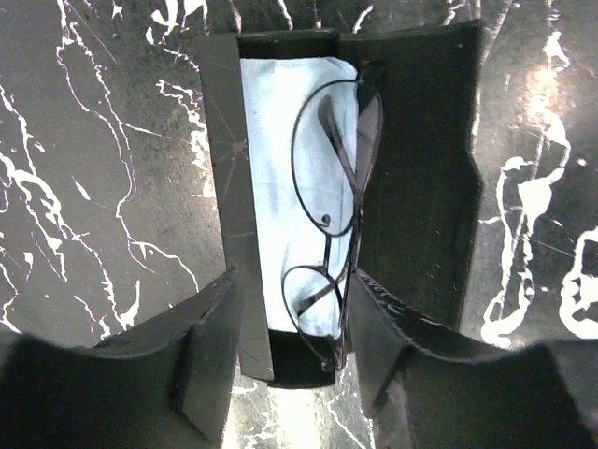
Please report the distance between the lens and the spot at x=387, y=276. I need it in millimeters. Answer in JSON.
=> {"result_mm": 178}
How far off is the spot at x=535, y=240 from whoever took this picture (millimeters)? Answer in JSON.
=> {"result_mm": 176}
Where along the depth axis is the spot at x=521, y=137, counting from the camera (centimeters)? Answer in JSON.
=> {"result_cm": 15.8}
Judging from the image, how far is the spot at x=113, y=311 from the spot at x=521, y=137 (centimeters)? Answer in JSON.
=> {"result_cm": 23.5}
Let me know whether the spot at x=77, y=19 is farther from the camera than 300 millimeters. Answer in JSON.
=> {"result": false}
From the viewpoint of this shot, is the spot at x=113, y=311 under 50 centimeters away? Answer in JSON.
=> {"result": true}
